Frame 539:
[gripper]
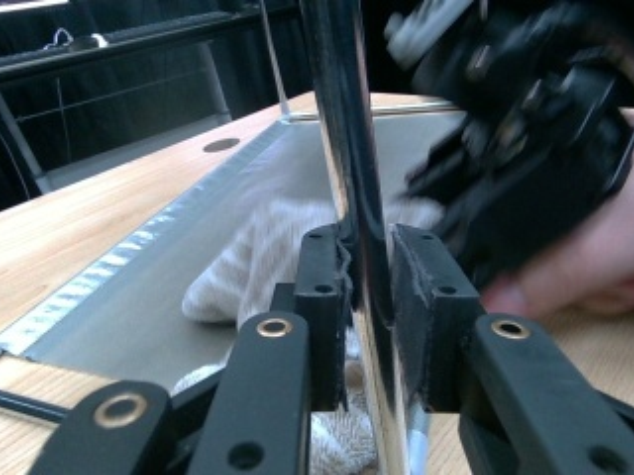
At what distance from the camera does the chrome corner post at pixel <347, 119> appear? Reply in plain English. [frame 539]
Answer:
Depth: 8.2 centimetres.
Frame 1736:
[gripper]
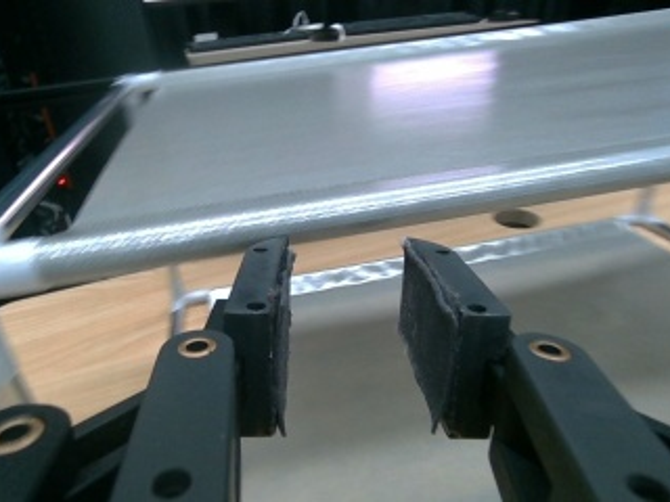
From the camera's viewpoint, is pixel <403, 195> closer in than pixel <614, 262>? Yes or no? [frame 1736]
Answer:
yes
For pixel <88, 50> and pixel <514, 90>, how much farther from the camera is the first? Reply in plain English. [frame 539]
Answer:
Looks like 103.7 centimetres.
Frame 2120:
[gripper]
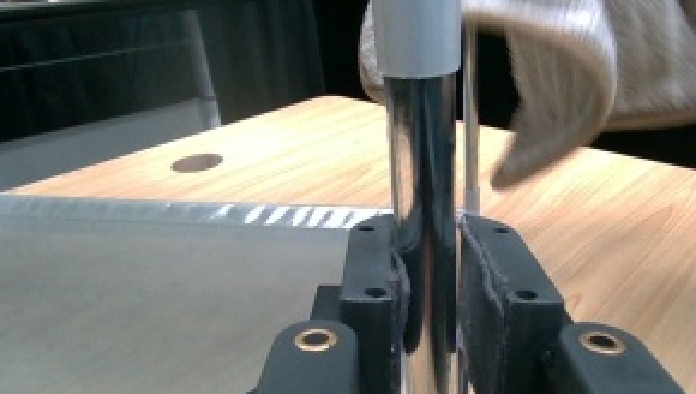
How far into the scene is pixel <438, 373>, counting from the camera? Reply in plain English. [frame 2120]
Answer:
Somewhere near 9.7 centimetres.
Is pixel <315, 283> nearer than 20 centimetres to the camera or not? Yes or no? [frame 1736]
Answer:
no
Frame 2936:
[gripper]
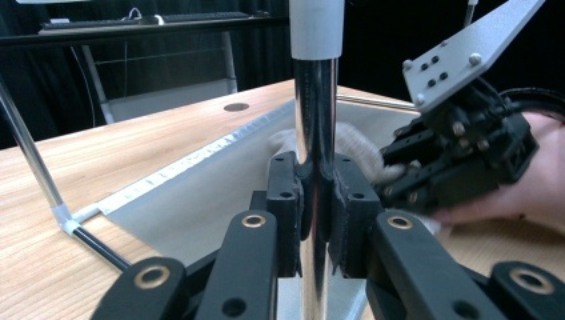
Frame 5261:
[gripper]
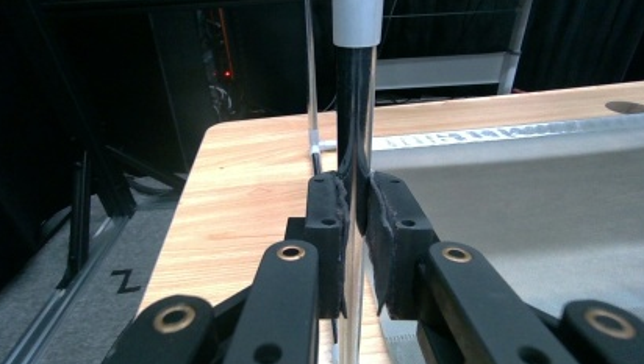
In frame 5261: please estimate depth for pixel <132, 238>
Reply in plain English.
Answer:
Roughly 119.9 centimetres from the viewpoint.
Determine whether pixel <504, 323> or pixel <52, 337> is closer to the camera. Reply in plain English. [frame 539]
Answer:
Pixel <504, 323> is in front.
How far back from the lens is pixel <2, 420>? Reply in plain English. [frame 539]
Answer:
Estimated at 22.2 centimetres.
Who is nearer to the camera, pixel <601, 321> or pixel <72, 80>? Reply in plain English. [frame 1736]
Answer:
That's pixel <601, 321>.
